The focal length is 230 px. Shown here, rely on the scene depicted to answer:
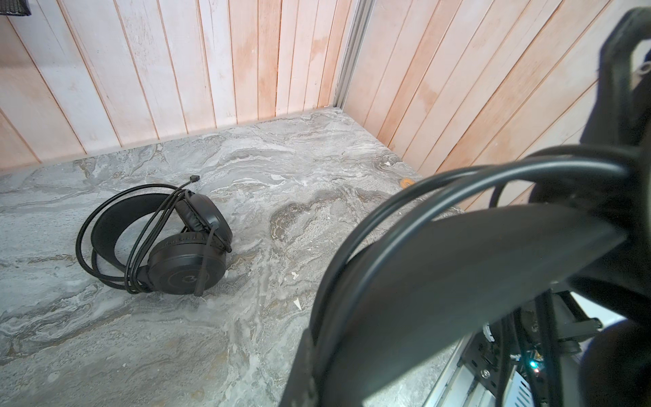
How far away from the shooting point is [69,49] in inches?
15.82

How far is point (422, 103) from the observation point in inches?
27.77

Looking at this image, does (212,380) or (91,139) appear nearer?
(212,380)

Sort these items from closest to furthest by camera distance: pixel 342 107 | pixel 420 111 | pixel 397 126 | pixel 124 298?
pixel 124 298 → pixel 420 111 → pixel 397 126 → pixel 342 107

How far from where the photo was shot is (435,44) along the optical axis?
627mm

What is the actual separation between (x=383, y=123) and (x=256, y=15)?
0.494m

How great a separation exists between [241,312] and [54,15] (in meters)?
0.543

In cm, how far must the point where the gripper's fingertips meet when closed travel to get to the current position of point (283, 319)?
30.5

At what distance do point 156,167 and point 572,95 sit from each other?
90.8 cm

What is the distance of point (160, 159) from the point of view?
0.517 m

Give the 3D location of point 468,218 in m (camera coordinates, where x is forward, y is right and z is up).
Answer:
(0.080, 0.052, -0.003)

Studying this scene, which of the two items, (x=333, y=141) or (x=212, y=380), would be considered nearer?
(x=212, y=380)

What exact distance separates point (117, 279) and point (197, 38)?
0.489m

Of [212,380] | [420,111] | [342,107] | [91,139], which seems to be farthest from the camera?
[342,107]

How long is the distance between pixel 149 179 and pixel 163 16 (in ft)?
1.003

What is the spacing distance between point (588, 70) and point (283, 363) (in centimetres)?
76.9

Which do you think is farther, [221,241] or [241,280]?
[241,280]

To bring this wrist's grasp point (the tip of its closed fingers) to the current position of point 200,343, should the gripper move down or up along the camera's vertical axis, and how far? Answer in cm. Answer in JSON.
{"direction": "down", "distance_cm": 12.8}

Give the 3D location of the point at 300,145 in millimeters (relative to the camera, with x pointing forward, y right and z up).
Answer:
(669, -55, 175)

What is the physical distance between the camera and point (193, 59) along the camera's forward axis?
530mm

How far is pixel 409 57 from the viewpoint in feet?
2.248

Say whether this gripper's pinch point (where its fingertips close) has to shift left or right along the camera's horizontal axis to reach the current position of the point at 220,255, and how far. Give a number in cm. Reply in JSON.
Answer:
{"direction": "left", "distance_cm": 14.6}

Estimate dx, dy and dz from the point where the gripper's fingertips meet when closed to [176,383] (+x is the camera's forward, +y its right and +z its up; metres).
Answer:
(0.201, -0.184, -0.159)

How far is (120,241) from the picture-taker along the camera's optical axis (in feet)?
1.272

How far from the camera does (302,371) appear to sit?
6.9 cm

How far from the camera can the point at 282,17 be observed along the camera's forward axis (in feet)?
1.961

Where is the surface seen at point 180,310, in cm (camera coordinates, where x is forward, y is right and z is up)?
(34.6, -20.9, -14.2)
